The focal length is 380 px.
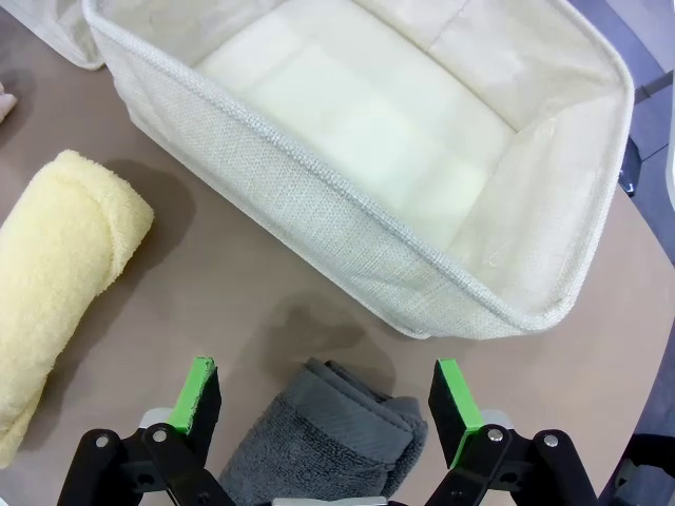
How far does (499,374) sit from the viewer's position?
264 mm

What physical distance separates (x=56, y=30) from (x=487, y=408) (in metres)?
0.460

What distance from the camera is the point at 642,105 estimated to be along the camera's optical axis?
113.4 cm

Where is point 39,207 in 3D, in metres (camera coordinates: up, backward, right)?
(0.027, -0.152, -0.154)

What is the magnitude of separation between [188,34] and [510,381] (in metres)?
0.349

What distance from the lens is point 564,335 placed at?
28.0 cm

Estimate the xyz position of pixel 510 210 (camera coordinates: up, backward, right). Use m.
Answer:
(0.032, -0.229, 0.111)

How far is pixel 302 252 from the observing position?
0.233 metres

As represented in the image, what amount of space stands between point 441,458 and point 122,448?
9.21 inches

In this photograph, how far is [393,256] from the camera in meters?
0.153

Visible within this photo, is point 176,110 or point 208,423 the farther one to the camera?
point 176,110

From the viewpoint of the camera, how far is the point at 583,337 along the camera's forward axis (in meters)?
0.284

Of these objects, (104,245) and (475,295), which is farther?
(104,245)

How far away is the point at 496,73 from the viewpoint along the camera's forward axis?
0.267m

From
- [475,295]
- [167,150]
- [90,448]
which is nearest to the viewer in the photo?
[90,448]

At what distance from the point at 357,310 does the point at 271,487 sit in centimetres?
12.4

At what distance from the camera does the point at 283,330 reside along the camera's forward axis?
0.779 feet

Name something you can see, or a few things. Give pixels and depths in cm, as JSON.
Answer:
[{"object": "grey towel", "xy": [316, 443], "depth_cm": 17.1}, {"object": "yellow towel", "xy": [58, 275], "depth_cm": 16.2}]
